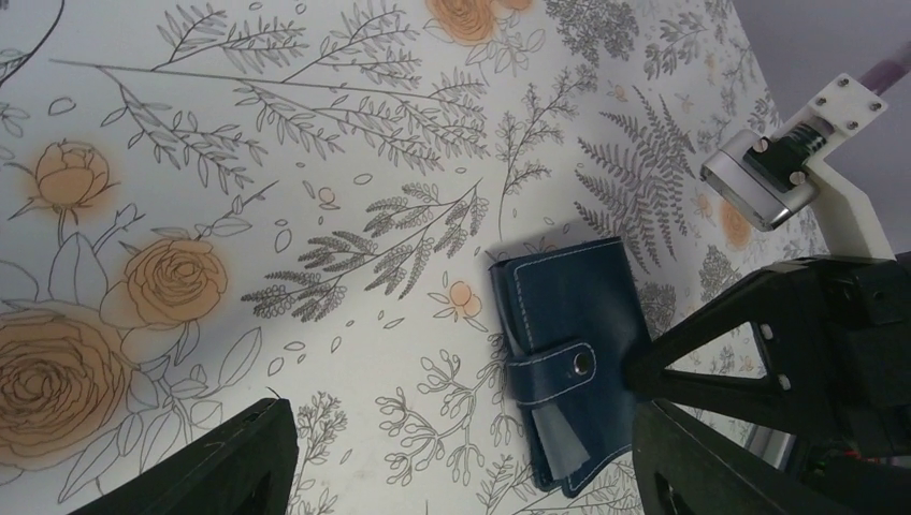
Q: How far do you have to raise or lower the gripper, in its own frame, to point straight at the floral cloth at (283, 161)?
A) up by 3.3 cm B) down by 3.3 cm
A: A
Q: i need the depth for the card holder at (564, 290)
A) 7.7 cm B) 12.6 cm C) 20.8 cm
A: C
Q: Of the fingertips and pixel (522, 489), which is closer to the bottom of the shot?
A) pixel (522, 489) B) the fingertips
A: A
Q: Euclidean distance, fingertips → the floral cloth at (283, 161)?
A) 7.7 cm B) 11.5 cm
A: B
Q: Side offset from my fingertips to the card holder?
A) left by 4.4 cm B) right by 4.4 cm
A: B
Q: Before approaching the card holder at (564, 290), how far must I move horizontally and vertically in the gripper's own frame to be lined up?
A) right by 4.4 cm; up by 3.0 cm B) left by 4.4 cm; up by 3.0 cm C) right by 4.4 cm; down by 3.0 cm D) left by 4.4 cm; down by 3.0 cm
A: C
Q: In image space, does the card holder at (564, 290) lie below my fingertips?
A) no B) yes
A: A
